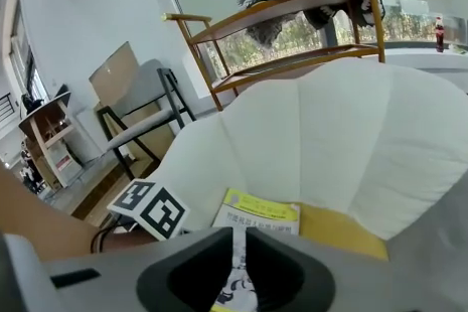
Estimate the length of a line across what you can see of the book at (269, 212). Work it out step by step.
True span ≈ 19.0 cm
Opposite edges: (219, 207), (299, 215)
Span in the image = √((299 - 219)² + (215 - 207)²) = 80 px
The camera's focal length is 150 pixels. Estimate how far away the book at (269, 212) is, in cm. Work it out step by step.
Distance from the camera = focal length × true span / span in the image = 150 × 19.0 / 80 = 35.6 cm
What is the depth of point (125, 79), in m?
0.941
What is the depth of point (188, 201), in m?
0.340
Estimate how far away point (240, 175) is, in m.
0.413
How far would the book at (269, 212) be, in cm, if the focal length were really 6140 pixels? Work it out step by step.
Distance from the camera = focal length × true span / span in the image = 6140 × 19.0 / 80 = 1458.2 cm
